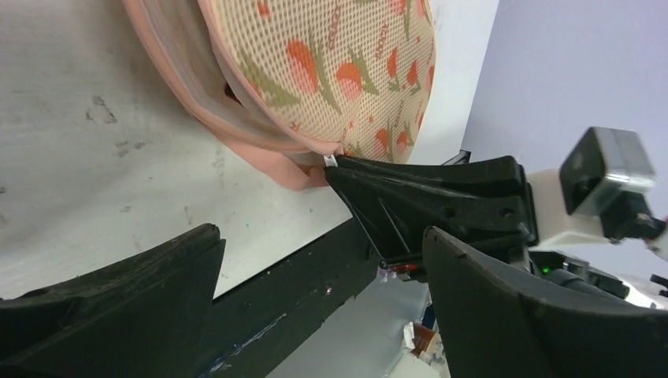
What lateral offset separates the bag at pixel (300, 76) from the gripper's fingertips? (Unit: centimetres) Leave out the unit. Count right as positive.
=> -1.1
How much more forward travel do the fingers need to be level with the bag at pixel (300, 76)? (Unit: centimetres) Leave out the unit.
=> 6.7
